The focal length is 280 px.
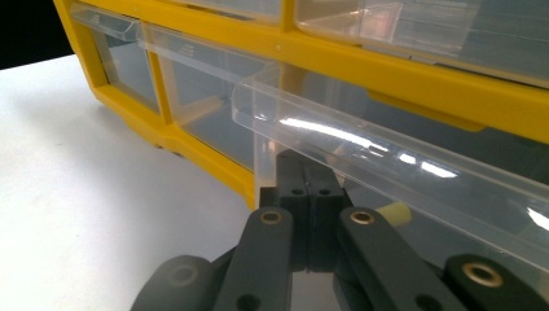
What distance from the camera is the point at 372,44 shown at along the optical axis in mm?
100

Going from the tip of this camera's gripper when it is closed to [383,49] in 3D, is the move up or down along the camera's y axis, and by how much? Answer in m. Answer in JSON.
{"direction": "up", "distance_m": 0.043}

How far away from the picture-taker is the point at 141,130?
0.250 meters

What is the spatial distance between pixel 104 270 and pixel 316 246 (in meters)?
0.137

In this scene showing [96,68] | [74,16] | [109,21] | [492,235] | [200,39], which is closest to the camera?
[492,235]

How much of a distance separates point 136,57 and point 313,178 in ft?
0.680

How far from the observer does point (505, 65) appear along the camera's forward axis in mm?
81

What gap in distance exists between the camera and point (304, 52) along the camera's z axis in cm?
11.2

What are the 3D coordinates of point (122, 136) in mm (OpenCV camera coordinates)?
(-141, -17, 261)

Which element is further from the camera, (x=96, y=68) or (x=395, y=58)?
(x=96, y=68)

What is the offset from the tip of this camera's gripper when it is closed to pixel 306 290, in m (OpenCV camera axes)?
(0.008, 0.065, 0.036)

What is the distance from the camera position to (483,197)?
0.060 m

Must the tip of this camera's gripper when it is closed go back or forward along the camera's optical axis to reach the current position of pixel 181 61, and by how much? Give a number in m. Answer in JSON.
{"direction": "forward", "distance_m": 0.049}

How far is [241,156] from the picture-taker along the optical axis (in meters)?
0.189

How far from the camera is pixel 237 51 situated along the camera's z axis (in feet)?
0.450

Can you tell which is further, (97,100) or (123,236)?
(97,100)

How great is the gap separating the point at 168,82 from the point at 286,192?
166 millimetres

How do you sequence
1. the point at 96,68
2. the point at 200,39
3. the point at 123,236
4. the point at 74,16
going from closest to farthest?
the point at 200,39
the point at 123,236
the point at 74,16
the point at 96,68

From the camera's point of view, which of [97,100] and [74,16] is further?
[97,100]

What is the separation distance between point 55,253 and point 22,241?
0.083ft

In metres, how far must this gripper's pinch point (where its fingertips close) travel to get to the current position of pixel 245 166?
0.083

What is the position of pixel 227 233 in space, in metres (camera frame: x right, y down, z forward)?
(-0.029, 0.049, 0.176)

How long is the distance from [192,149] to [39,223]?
0.107m

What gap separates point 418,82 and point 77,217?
21.2 centimetres

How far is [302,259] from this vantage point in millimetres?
82

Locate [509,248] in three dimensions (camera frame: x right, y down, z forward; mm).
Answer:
(52, 20, 61)

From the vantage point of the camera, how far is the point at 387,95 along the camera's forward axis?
0.102 m
